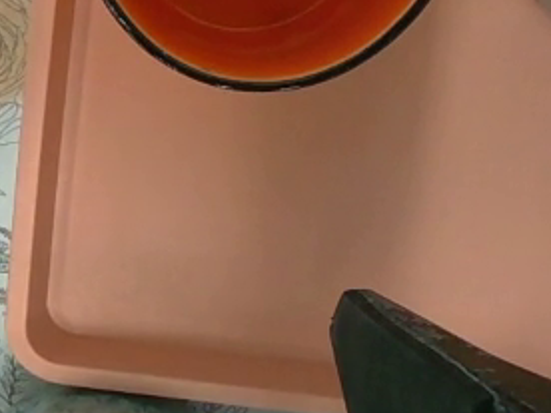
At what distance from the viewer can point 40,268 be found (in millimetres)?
287

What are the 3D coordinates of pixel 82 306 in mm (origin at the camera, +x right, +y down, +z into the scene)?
(-68, 36, 301)

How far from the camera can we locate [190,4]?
27.4cm

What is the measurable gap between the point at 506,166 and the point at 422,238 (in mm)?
35

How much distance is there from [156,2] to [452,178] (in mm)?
116

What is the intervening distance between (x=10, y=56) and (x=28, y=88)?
40mm

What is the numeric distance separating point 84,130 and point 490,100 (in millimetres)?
132

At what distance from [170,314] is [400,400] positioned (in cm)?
18.7

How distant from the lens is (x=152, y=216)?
0.30 metres

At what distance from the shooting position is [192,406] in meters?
0.33

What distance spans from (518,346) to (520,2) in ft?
0.38

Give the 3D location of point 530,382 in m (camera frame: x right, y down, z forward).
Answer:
(0.029, 0.020, 0.108)

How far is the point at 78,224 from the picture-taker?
11.59 inches

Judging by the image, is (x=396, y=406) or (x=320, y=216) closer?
(x=396, y=406)

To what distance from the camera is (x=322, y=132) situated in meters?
0.29

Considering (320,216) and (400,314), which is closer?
(400,314)

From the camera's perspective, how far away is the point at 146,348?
302 mm

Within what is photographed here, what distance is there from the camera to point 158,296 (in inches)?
11.93

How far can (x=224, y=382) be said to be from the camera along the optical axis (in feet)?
0.96

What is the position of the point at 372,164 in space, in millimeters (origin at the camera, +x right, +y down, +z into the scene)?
(30, -14, 299)
